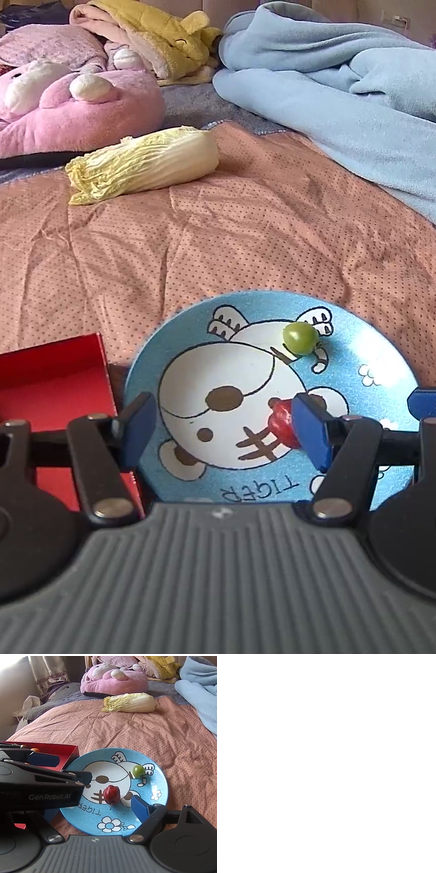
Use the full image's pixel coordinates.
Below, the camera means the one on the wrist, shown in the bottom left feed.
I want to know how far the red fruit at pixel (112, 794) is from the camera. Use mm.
about 225mm

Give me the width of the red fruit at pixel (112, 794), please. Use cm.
about 2.9cm

